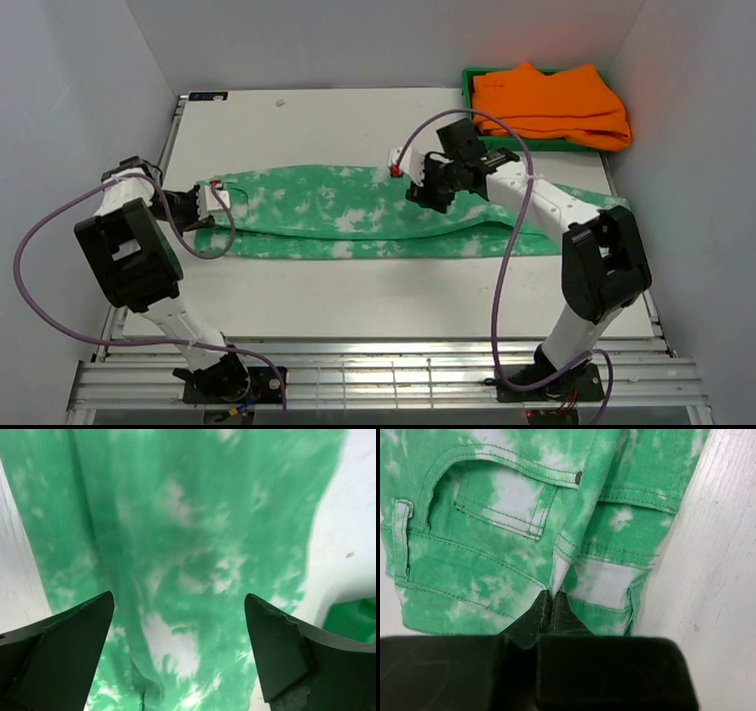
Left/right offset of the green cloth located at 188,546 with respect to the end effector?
0.006 meters to the right
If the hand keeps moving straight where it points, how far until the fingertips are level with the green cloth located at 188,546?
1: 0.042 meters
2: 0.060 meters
2
